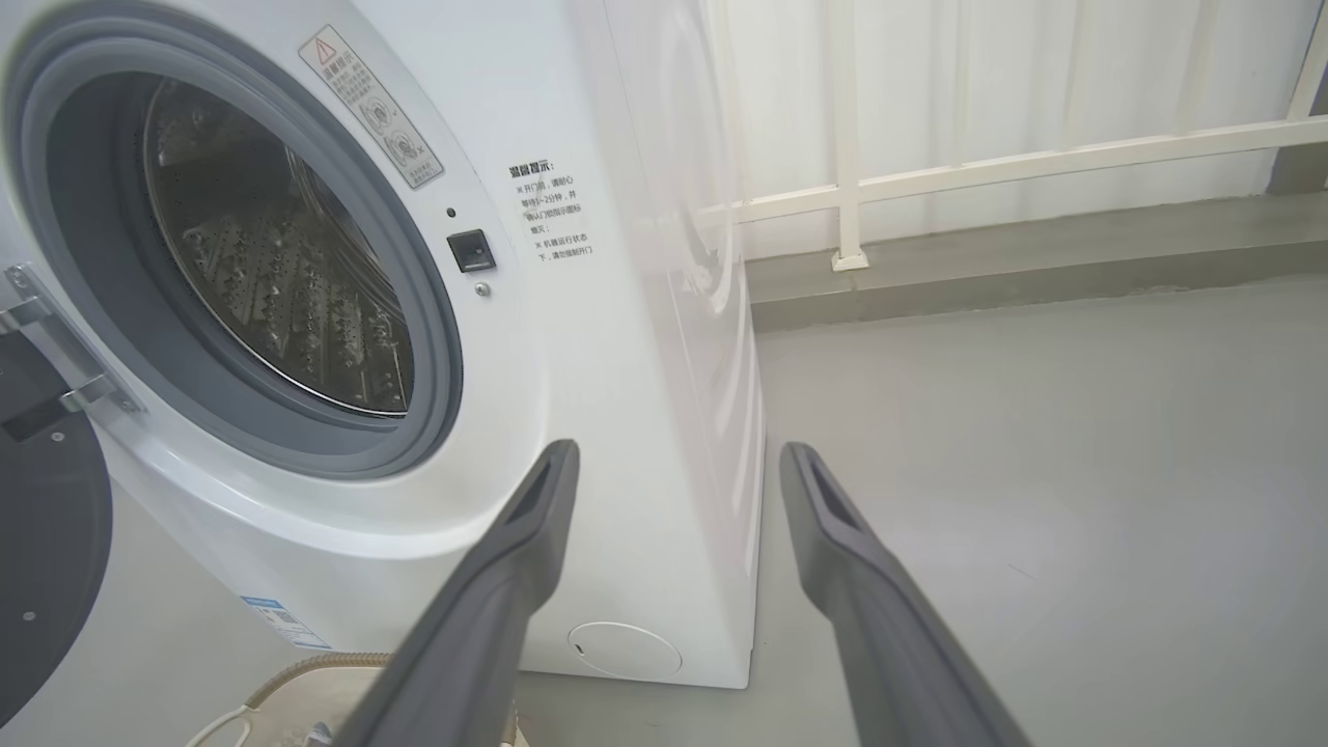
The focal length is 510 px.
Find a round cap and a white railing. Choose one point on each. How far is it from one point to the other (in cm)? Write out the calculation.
Round cap: at (624, 652), depth ~ 43.9 cm
White railing: at (986, 166), depth ~ 86.1 cm
Difference across the image ~ 84.3 cm
Depth difference = 86.1 - 43.9 = 42.2 cm
Straight-line distance = sqrt(difference across the image**2 + depth difference**2) = sqrt(84.3**2 + 42.2**2) = 94.3 cm
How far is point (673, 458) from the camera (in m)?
0.30
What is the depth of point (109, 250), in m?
0.35
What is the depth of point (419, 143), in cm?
24.2
